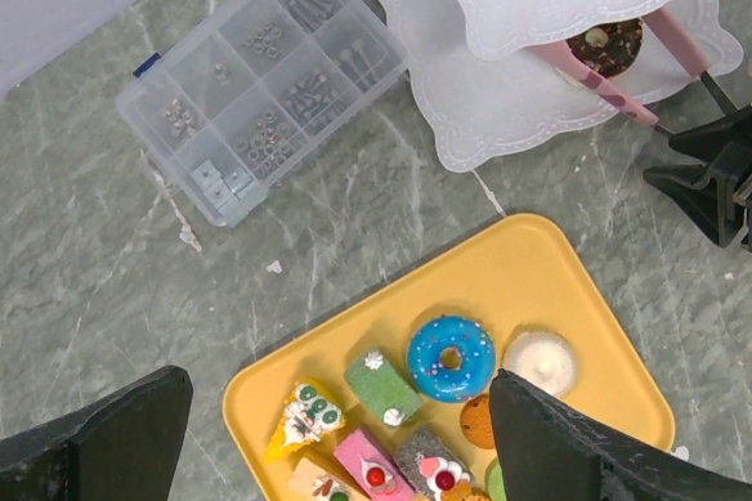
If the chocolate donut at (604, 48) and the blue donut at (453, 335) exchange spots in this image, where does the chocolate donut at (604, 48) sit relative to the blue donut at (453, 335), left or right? Left.
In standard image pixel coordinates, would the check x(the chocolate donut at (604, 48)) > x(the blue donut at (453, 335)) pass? Yes.
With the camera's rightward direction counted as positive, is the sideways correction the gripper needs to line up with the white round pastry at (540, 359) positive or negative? Positive.
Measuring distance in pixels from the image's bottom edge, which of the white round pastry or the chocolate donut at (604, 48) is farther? The chocolate donut.
